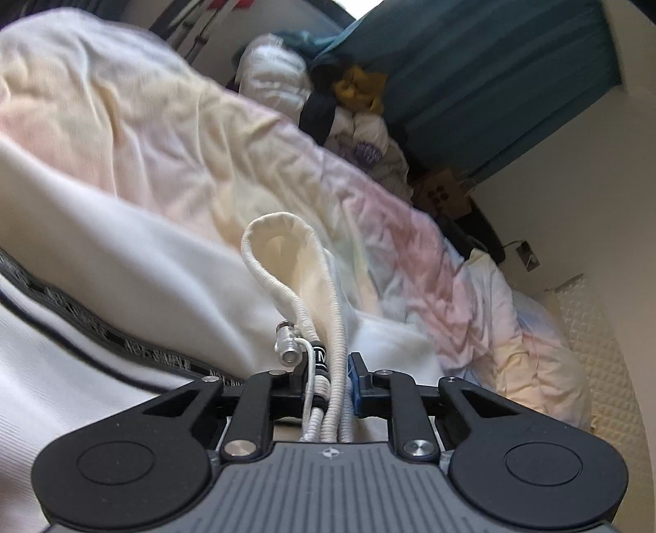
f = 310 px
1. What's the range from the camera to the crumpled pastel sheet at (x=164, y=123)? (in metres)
Approximately 0.25 m.
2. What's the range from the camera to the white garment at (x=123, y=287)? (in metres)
Approximately 0.14 m.
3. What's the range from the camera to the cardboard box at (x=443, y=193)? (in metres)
Approximately 1.66 m.
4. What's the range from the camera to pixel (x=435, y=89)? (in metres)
Approximately 1.35 m.
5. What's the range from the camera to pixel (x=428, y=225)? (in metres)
Approximately 0.69 m.
